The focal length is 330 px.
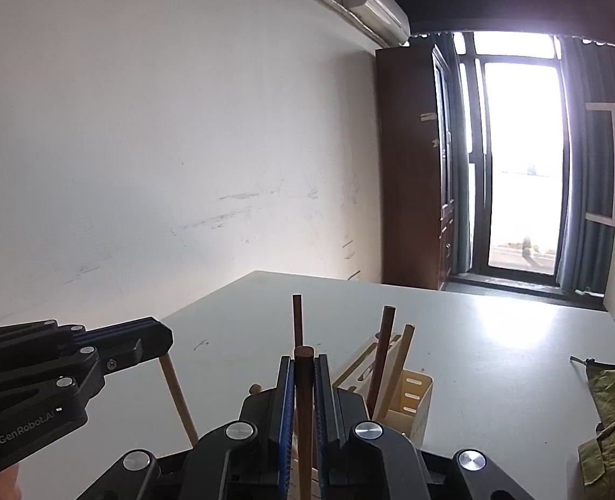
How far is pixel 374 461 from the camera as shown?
66 millimetres

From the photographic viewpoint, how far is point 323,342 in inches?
25.72

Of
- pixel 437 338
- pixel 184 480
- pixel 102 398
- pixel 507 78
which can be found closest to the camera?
pixel 184 480

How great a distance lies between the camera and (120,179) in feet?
2.505

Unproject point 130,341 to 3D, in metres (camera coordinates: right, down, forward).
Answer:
(-0.083, 0.040, 0.135)

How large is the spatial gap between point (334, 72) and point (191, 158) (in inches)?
42.96

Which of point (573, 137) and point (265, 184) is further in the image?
point (573, 137)

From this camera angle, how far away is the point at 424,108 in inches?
76.33

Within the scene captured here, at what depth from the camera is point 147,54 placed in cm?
76.2

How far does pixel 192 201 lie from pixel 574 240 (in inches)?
115.27

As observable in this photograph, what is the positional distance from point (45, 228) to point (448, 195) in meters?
2.402

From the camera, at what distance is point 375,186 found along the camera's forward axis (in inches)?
85.84

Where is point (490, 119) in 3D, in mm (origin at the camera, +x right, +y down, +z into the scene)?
(1696, -1280, 2601)

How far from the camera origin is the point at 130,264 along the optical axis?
2.653ft

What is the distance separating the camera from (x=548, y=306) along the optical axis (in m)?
0.686

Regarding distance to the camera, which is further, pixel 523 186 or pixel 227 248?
pixel 523 186

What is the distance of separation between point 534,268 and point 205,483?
11.346 feet

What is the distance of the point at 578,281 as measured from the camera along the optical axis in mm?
2222

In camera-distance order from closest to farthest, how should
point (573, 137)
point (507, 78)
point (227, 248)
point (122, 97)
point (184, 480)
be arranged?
1. point (184, 480)
2. point (122, 97)
3. point (227, 248)
4. point (573, 137)
5. point (507, 78)

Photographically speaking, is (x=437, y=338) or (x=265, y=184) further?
(x=265, y=184)

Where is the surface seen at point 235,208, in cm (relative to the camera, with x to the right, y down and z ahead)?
(-25.2, -14.9, 113.8)

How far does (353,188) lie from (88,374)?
1879mm

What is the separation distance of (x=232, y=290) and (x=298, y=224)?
1.871 feet
